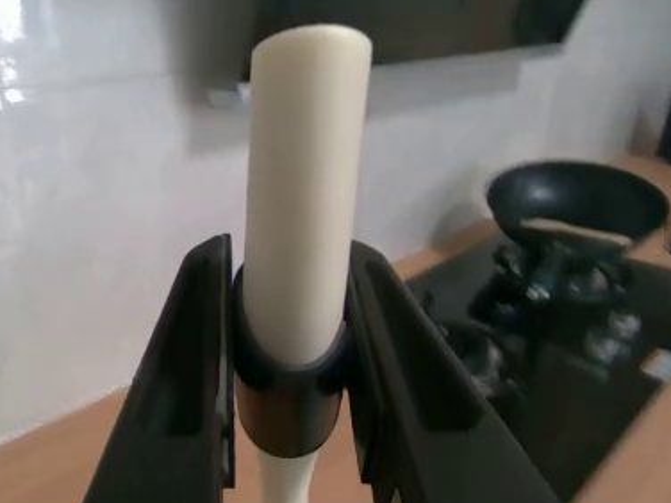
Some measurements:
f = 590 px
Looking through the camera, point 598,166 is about 113 cm away.
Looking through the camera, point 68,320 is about 67 cm away.
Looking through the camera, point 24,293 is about 62 cm away.
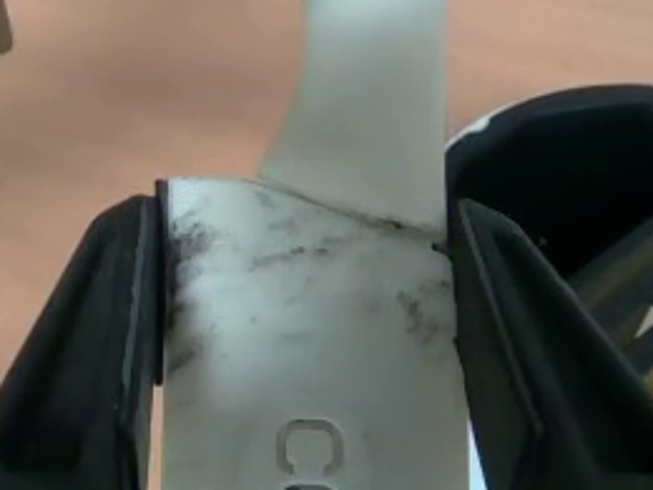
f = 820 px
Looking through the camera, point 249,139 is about 60 cm away.
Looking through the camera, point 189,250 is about 13 cm away.
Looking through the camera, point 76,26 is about 71 cm away.
